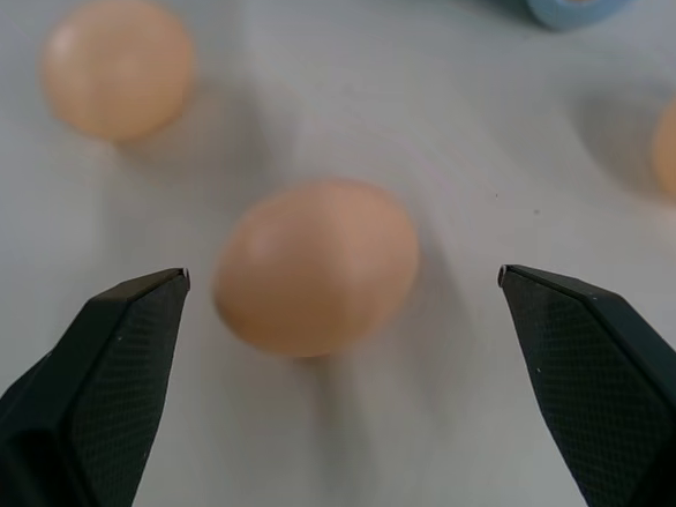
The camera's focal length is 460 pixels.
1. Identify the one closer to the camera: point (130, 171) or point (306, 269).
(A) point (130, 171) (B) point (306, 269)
B
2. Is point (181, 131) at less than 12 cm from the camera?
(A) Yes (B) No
B
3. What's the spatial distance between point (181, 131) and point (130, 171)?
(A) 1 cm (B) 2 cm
B
